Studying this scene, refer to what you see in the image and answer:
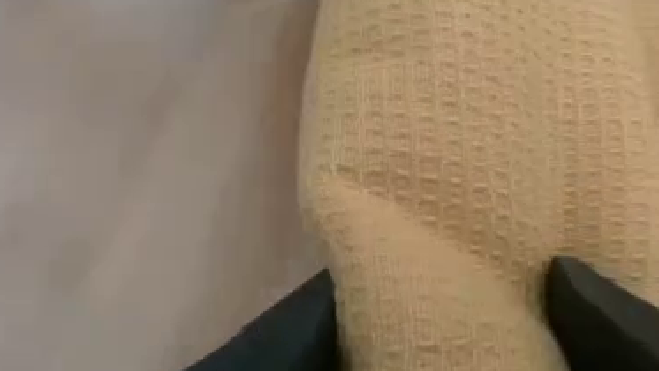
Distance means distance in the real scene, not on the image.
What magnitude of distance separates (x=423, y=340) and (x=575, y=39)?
0.079m

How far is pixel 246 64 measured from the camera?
0.137 meters

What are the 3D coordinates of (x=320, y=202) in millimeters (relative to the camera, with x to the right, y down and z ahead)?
(-1, 3, 107)

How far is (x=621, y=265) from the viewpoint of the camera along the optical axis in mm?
106

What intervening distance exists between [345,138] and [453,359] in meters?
0.046

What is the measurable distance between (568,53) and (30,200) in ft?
0.391

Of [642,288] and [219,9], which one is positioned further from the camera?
[219,9]

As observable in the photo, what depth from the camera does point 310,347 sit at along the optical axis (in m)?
0.074

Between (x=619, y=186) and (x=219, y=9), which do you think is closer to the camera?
(x=619, y=186)

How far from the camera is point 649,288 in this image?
0.104 m

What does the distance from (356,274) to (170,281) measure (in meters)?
0.038

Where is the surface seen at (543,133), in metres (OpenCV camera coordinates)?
(0.045, -0.011, 0.115)

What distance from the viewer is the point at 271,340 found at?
7.2cm

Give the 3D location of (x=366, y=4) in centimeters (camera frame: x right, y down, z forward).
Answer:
(0.8, -4.0, 12.6)

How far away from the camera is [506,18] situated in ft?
0.403

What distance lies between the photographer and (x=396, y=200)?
107 mm

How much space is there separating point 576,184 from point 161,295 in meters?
0.085

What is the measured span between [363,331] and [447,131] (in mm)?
42

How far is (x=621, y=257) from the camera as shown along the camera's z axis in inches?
4.20

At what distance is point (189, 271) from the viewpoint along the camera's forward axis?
113 millimetres

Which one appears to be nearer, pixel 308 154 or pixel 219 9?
pixel 308 154
